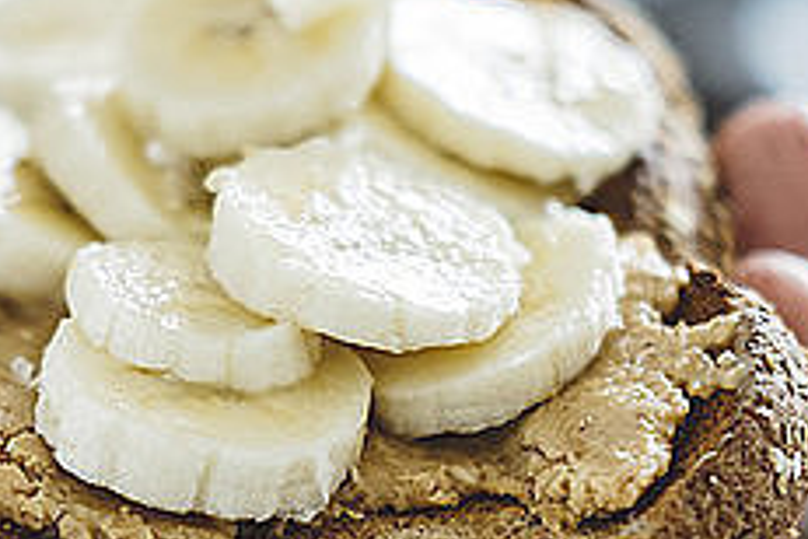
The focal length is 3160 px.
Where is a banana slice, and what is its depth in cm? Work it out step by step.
Position in the image: (201, 432)
Endpoints: (36, 414), (358, 453)
Size in pixels = √((358 - 36)² + (453 - 414)²) = 324 px
True size ≈ 3.5 cm
Distance = focal length × true size / size in pixels = 3160 × 3.5 / 324 = 34.1 cm
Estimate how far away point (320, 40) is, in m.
0.372
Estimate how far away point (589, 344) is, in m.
0.352
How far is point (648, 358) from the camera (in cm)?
35.5
